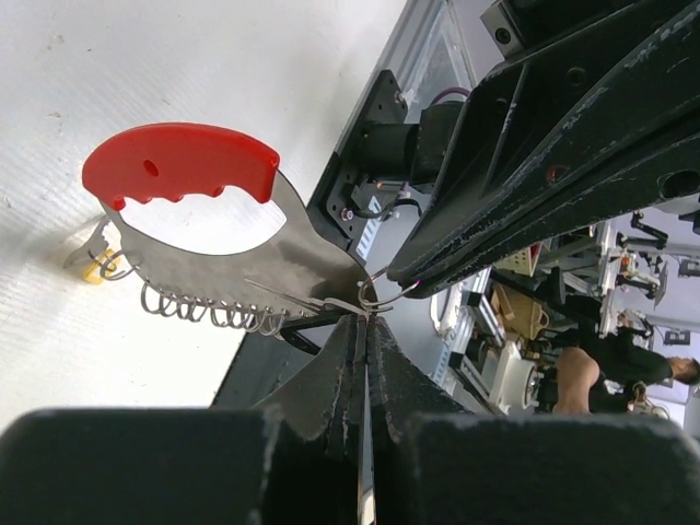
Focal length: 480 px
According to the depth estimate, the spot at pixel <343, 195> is 0.504 meters from the camera.
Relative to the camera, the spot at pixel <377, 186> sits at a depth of 0.557 meters.
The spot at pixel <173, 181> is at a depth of 0.165 meters.
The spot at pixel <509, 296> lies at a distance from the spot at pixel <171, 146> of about 3.590 meters.
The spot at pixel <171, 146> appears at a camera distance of 0.156 meters.
